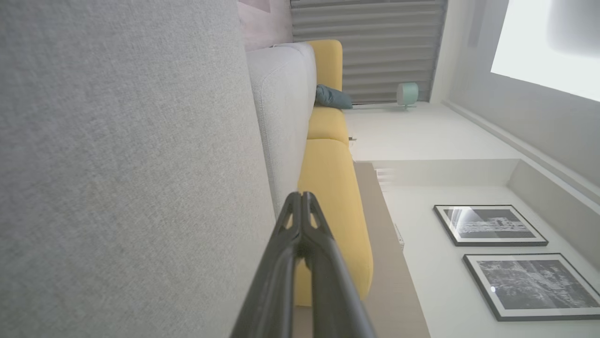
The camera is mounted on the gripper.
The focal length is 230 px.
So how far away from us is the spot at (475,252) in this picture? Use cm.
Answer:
Approximately 144.4 cm.
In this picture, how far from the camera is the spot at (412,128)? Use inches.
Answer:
About 103.4 in from the camera.
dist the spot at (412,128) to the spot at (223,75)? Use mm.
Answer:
2776 mm
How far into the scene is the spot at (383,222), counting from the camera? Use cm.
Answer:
That's 131.9 cm.
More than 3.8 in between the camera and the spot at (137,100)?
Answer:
Yes.
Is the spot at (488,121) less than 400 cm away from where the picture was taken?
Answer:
Yes.
